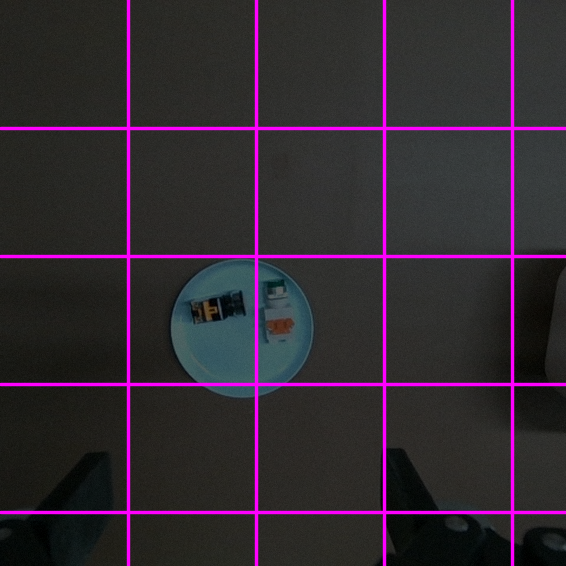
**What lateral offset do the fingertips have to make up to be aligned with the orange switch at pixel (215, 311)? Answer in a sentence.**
To be in line with the orange switch at pixel (215, 311), the fingertips should slide 70 mm to the left.

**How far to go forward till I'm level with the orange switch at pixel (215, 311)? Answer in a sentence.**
Moving straight along its axis, the tool tip reaches the level of the orange switch at pixel (215, 311) after 423 mm.

